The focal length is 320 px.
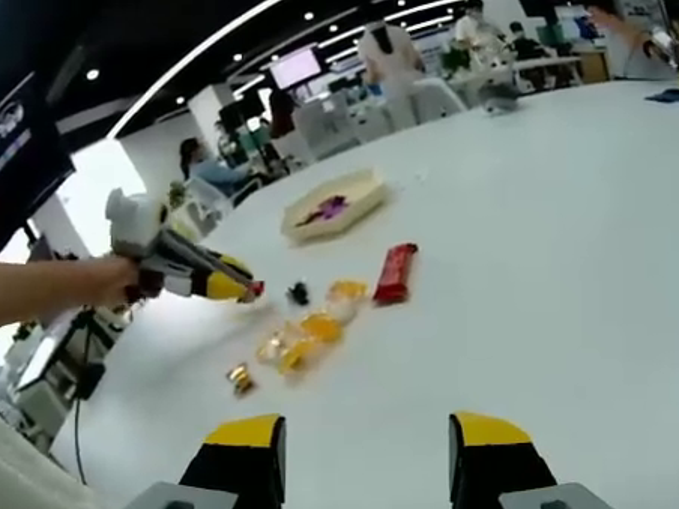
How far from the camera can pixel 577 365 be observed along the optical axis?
149 millimetres

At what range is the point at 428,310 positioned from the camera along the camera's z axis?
0.262m

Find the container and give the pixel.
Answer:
(332, 206)

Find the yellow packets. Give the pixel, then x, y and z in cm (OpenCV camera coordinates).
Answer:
(307, 335), at (-3.0, 7.4, 28.3)

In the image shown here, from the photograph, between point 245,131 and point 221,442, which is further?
point 245,131

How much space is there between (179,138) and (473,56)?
512.1cm

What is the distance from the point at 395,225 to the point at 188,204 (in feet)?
12.263

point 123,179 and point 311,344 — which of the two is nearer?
point 311,344

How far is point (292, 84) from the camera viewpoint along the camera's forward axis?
274.5 centimetres

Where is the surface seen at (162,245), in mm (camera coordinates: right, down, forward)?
(-212, -13, 339)

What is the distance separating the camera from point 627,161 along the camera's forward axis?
0.295 meters

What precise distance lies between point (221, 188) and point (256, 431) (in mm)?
2528

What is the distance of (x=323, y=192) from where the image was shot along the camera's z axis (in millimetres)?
647

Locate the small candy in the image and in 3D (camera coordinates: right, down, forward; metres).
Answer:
(244, 376), at (-0.094, 0.116, 0.283)

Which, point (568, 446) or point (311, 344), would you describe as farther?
point (311, 344)

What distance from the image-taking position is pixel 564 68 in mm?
2507

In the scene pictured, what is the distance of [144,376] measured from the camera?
397 mm

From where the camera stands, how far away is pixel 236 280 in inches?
14.07

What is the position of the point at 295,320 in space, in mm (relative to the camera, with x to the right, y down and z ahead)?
(-49, 72, 343)

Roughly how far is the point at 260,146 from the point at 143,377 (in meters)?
3.873

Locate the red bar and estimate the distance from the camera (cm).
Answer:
(397, 272), 30.8 cm
